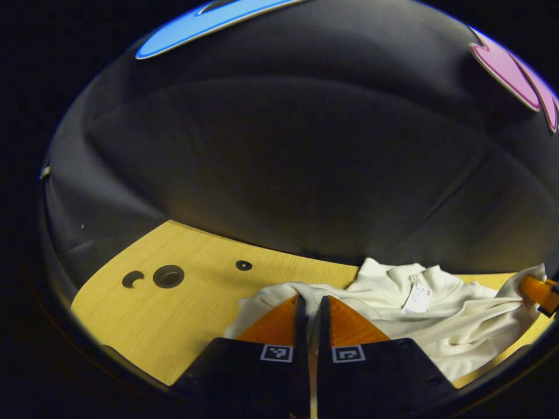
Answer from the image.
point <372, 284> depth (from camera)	0.218 m
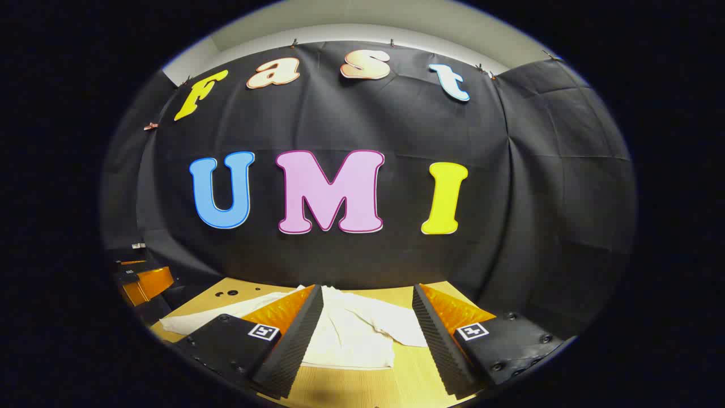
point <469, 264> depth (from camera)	0.719 m
